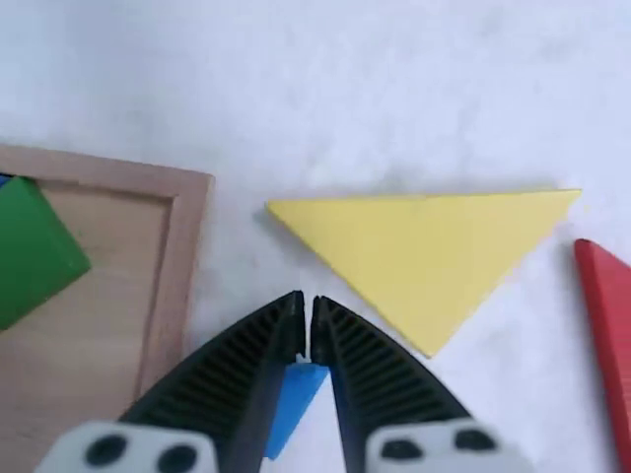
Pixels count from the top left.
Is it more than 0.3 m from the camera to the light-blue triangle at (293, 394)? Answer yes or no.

no

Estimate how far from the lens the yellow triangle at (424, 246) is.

0.139 m

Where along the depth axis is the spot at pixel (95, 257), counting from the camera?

0.147 m

